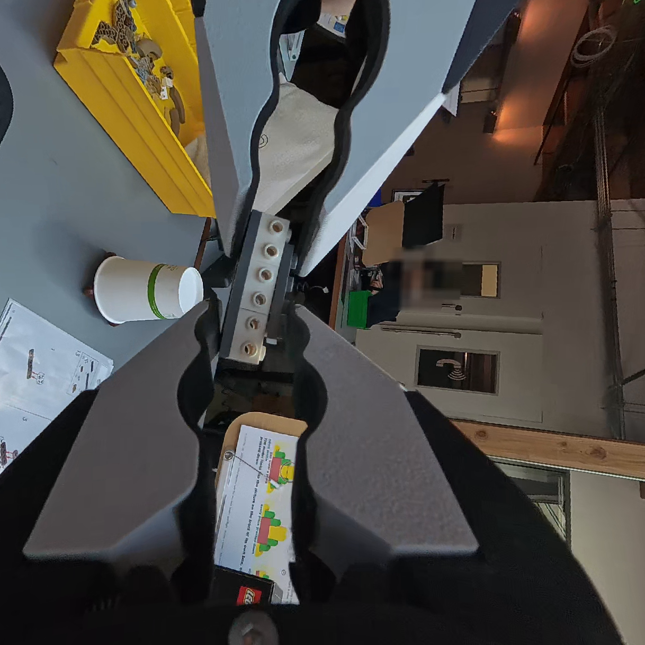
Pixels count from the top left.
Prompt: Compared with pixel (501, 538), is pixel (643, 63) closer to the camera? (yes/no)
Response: no

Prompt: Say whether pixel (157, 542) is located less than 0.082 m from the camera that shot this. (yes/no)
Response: yes

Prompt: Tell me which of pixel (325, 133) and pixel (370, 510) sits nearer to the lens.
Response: Of pixel (325, 133) and pixel (370, 510), the camera is closer to pixel (370, 510).

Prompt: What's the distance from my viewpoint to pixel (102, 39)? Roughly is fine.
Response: From where the picture was taken, pixel (102, 39) is about 0.50 m away.

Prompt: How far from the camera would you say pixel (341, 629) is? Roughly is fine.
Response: In this image, the depth of pixel (341, 629) is roughly 0.05 m.

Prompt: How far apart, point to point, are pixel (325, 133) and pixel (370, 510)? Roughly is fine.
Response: The distance separating pixel (325, 133) and pixel (370, 510) is roughly 0.67 m.

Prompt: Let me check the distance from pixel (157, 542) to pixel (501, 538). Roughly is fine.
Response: Between pixel (157, 542) and pixel (501, 538), the distance is 0.05 m.

